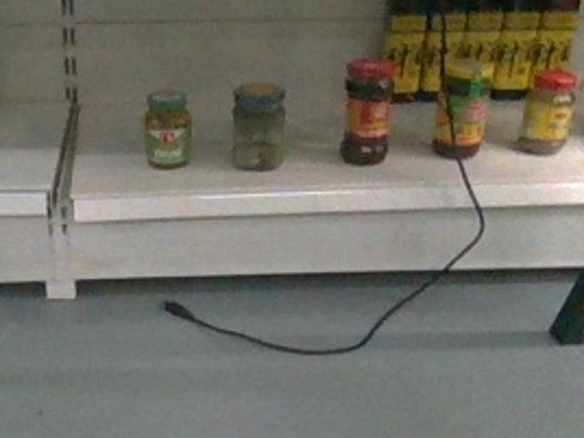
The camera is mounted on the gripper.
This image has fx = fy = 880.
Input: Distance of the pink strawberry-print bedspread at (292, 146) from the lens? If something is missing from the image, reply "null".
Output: null
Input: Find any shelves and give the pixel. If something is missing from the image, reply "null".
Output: (317, 175)
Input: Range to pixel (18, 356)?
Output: 1.06m
